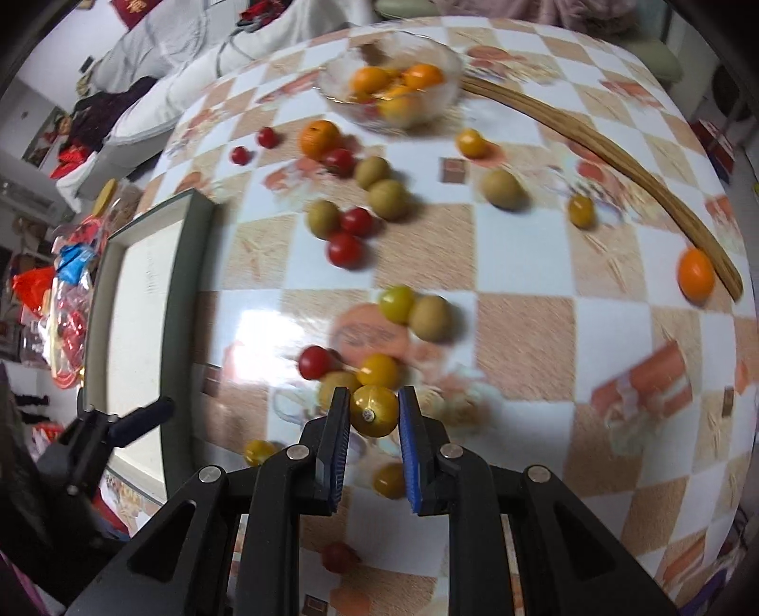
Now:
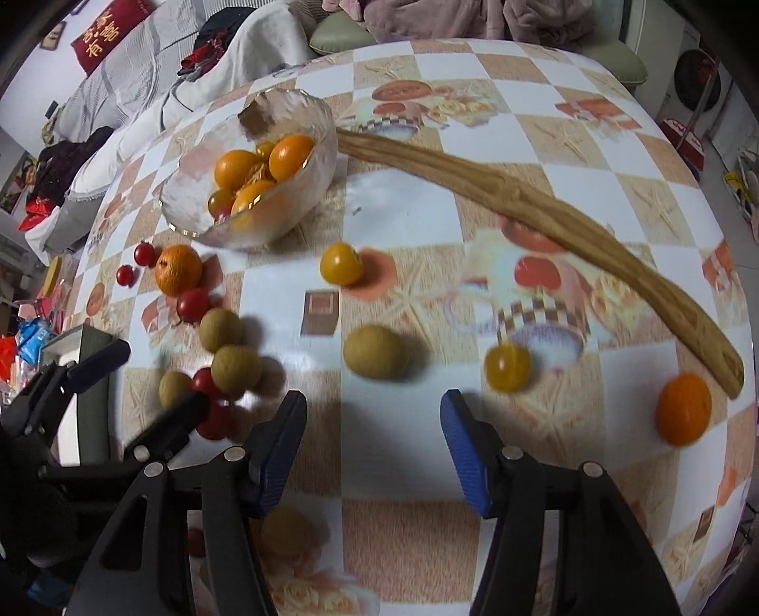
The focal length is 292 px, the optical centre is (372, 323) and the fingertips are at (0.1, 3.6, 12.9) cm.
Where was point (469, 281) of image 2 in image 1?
[550, 166]
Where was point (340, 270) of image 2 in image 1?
[471, 146]
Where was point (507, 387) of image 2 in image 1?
[580, 223]
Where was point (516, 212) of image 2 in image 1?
[576, 136]
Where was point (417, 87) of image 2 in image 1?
[498, 52]
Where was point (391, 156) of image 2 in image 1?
[491, 91]
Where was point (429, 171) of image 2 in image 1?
[518, 104]
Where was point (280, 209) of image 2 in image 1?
[417, 107]
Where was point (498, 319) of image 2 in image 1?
[570, 189]
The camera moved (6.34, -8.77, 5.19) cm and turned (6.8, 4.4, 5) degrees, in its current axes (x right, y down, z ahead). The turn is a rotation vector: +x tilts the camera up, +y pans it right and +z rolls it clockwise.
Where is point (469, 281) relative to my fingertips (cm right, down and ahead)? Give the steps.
In image 1: (550, 166)
Lens distortion: too large to triangulate
Depth by eye ≈ 13.9 cm
Right of the camera ≈ 4.9 cm
Down from the camera ≈ -2.1 cm
From the fingertips = (right, down, depth) - fingertips = (4.9, -2.1, 13.9) - (0.1, 3.6, 12.9) = (4.8, -5.7, 1.0) cm
Between the fingers? no
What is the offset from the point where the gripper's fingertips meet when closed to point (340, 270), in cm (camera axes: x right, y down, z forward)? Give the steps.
In image 1: (471, 146)
Lens distortion: too large to triangulate
Depth by eye ≈ 13.9 cm
Right of the camera = (x - centre x) × depth / focal length = (340 - 372) × 13.9 / 292 = -1.5 cm
Down from the camera = (y - centre y) × depth / focal length = (270 - 323) × 13.9 / 292 = -2.5 cm
From the fingertips = (right, down, depth) - fingertips = (-1.5, -2.5, 13.9) - (0.1, 3.6, 12.9) = (-1.6, -6.1, 1.0) cm
Between the fingers? no
